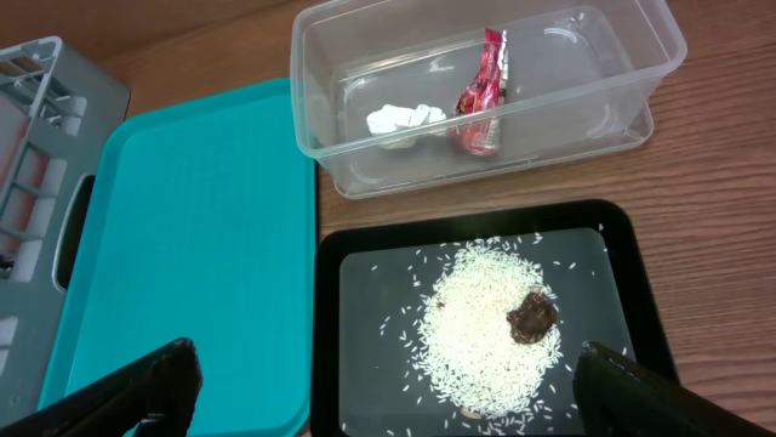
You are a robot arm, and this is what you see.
Q: lateral offset of the rice at (483,289) from the end effector's fingertips. In cm, please. Tell me briefly.
=> Close to 8.7 cm right.
Which of these is nearer to the robot's fingertips: the black tray at (608,308) or the teal tray at (192,271)? Tell me briefly.
=> It would be the black tray.
Range to the rice at (483,289)? In cm, please. Tell me briefly.
=> Approximately 35.5 cm.
